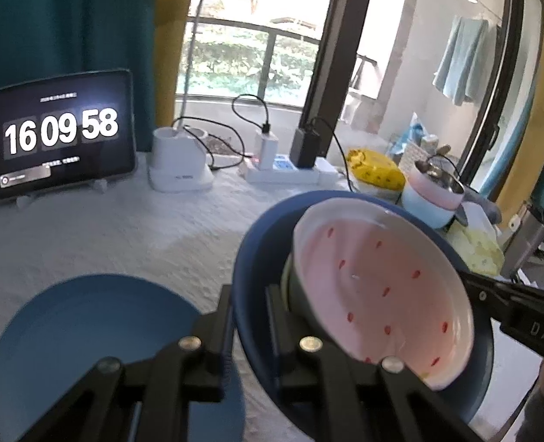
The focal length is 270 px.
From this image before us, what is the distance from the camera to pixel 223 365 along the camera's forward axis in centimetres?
7.1

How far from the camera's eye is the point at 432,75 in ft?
6.360

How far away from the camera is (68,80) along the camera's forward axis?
273 mm

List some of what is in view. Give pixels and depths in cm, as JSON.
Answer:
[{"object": "blue plate", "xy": [79, 337], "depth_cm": 16.3}]

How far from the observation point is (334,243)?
0.166 metres

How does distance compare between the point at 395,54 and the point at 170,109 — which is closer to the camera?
the point at 170,109

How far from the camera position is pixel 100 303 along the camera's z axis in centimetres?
18.4

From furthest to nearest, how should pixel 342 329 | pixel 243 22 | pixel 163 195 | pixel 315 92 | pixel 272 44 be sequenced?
pixel 272 44, pixel 243 22, pixel 315 92, pixel 163 195, pixel 342 329

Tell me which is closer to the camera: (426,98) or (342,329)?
(342,329)

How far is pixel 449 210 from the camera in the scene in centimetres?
40.9

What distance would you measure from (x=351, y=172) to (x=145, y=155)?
1.297ft

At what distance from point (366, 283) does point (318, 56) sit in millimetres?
595

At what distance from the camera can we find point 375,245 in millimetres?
174

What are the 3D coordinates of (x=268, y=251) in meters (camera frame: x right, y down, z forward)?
(-0.001, 0.016, 0.136)

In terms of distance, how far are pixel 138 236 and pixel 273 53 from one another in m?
1.981

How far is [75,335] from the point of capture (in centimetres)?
16.2

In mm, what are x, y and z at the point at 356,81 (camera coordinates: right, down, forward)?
(818, -1300, 2163)

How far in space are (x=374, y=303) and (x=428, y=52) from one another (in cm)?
269.0
